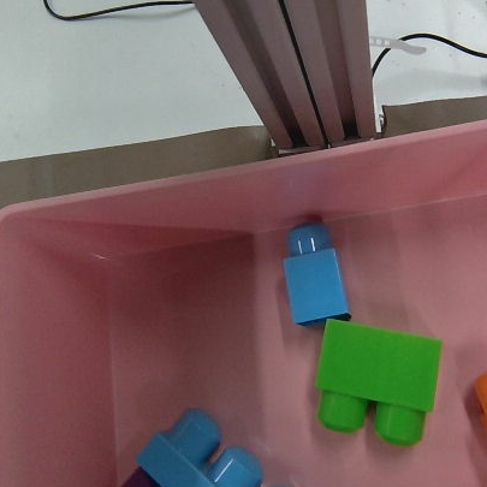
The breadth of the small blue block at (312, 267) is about 3.1 centimetres.
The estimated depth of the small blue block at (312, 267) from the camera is 32.1 centimetres.
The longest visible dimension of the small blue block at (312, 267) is 5.9 centimetres.
